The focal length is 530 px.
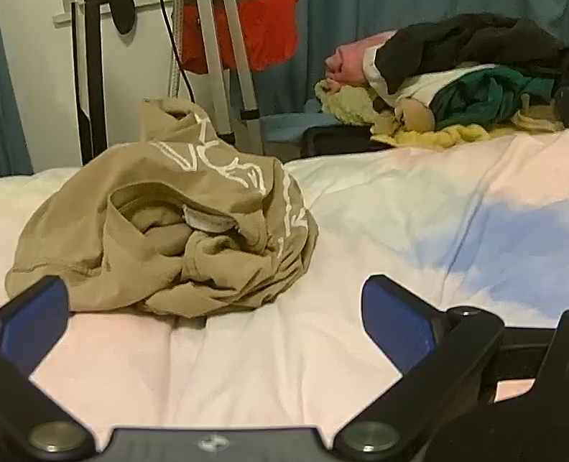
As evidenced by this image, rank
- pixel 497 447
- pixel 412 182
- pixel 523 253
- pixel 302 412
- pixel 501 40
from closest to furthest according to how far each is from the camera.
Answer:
pixel 497 447 → pixel 302 412 → pixel 523 253 → pixel 412 182 → pixel 501 40

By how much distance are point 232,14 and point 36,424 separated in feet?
4.152

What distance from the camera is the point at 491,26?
1.137 m

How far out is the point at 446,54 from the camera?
1121 millimetres

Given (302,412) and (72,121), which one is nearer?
(302,412)

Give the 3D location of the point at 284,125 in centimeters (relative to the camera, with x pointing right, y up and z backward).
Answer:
(0.3, 28.3, -142.0)

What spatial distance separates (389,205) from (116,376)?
0.319m

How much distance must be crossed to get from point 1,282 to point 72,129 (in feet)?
5.016

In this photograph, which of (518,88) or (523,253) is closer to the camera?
(523,253)

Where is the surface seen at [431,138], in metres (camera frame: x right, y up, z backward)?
(0.330, 0.198, -1.148)

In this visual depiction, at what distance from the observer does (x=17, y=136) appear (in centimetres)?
185.2

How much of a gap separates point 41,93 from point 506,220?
1821 millimetres

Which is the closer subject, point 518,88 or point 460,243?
point 460,243

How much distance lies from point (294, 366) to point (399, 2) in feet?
4.234

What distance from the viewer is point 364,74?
127.7cm

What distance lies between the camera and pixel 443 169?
23.03 inches

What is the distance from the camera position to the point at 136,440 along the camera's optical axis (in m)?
0.060

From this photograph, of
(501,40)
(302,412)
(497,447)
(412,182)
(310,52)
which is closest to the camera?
(497,447)

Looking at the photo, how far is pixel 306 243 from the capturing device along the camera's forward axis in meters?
0.482

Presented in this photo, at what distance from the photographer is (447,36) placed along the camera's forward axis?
1.138 meters

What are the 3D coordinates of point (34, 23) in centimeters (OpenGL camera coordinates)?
(-91.7, 75.6, -170.9)

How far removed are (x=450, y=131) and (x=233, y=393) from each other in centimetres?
93.8

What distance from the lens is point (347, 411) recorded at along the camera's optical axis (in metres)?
0.329
